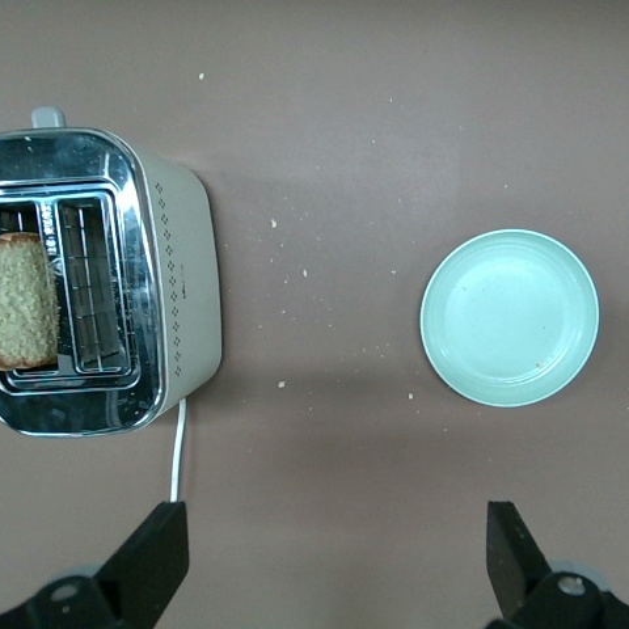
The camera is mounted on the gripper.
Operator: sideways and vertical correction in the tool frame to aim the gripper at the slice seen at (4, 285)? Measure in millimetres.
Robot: Left 266 millimetres, up 70 millimetres.
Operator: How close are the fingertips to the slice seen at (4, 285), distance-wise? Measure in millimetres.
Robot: Around 352 millimetres.
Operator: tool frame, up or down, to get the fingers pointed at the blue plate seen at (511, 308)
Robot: Up.
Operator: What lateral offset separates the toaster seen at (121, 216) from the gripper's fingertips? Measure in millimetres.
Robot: Left 184 millimetres.
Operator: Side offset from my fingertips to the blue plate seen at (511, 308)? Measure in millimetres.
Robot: Right 168 millimetres.
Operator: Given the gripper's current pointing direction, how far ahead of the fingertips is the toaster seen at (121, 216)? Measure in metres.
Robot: Around 0.238 metres.
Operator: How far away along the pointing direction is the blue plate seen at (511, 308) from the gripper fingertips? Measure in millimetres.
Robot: Around 413 millimetres.
